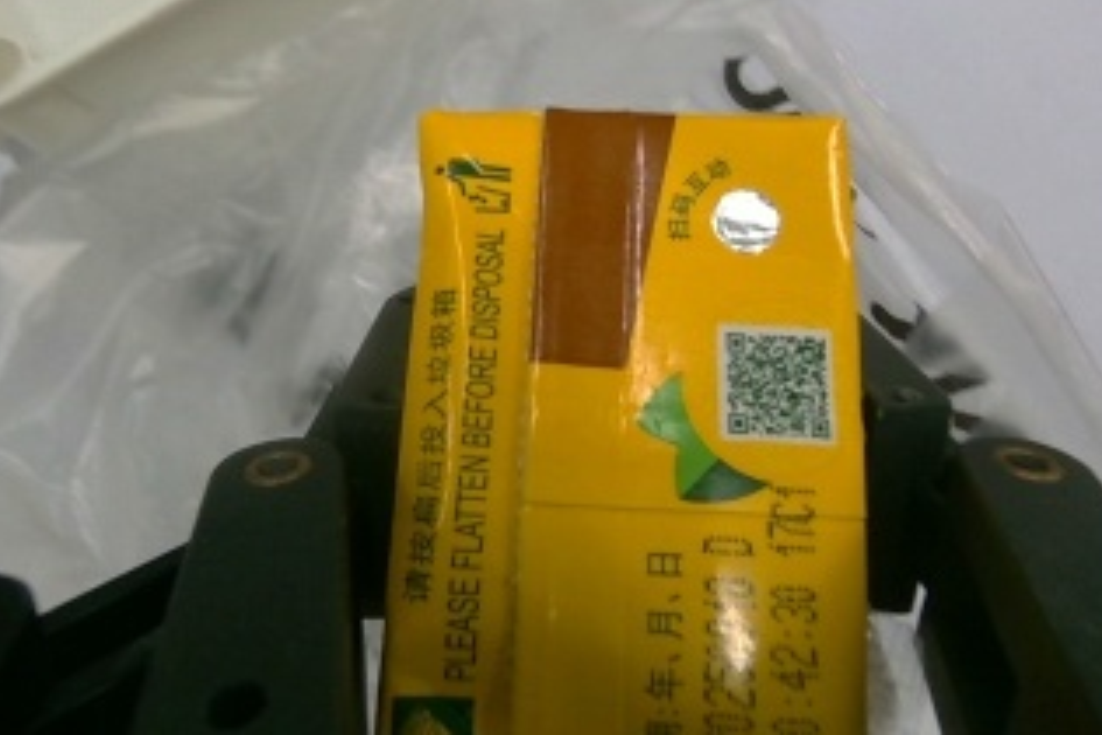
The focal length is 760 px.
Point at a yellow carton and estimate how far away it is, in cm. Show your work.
Position in the image: (673, 617)
Opposite edges: (407, 423), (858, 423)
Span in the image = 858 - 407 = 451 px
Real span ≈ 4.4 cm
Depth = focal length × real span / span in the image = 760 × 4.4 / 451 = 7.4 cm
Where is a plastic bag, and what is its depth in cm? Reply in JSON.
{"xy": [197, 250], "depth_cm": 19.4}
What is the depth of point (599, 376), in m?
0.074
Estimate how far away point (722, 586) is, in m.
0.070
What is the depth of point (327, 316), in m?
0.225
